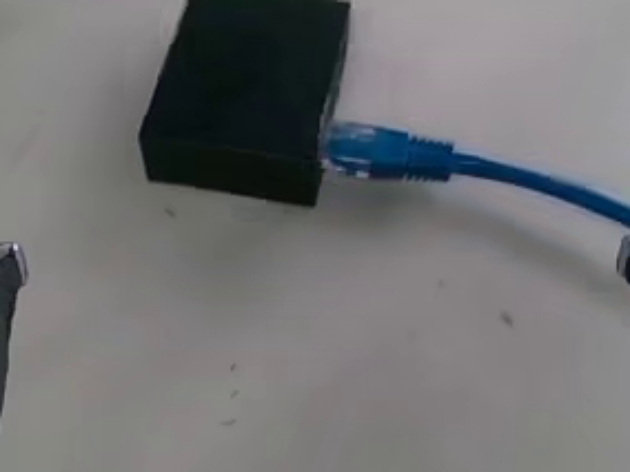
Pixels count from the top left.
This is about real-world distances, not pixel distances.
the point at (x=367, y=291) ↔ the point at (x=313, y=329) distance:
0.6 inches.
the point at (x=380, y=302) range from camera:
8.0 inches.
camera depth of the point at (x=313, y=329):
7.9 inches.
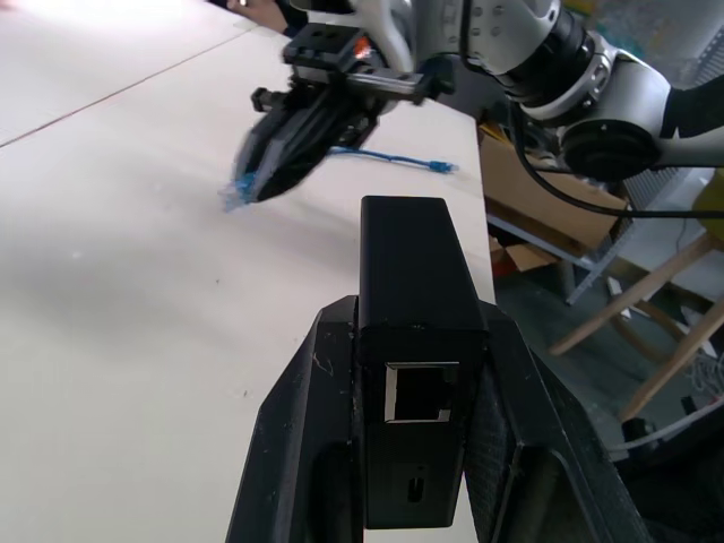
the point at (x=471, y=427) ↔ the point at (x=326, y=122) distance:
7.5 inches.
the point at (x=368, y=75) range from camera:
9.1 inches.
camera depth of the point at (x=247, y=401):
9.1 inches.
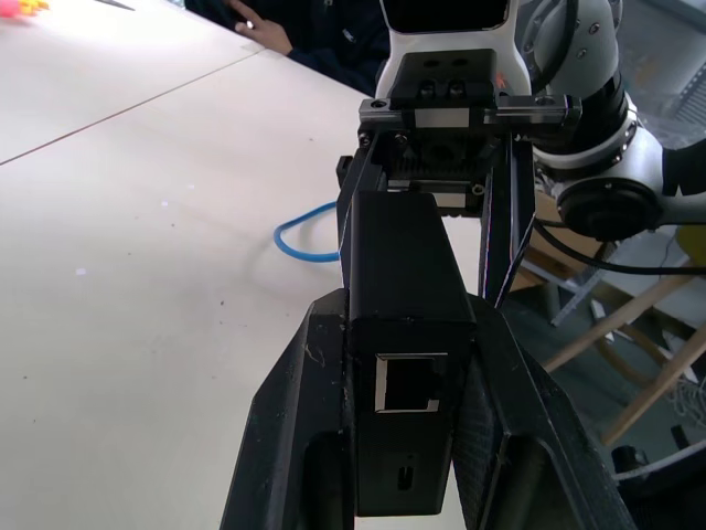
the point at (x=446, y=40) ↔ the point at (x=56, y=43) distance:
18.8 inches.
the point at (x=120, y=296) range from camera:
9.8 inches.
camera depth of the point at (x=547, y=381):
2.6 inches.
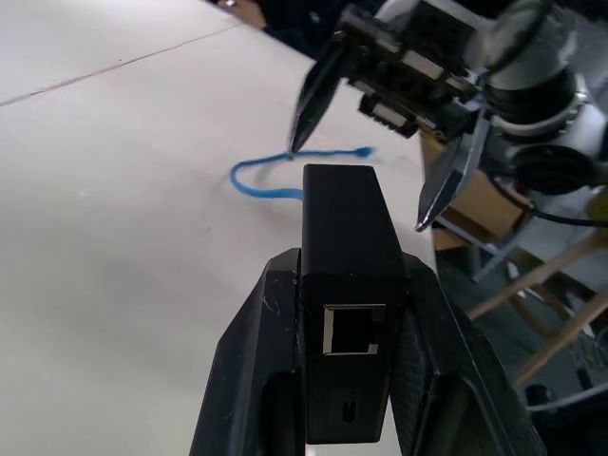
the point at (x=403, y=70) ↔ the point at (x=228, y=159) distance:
8.1 inches.
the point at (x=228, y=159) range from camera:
13.5 inches.
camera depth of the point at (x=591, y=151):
11.2 inches.
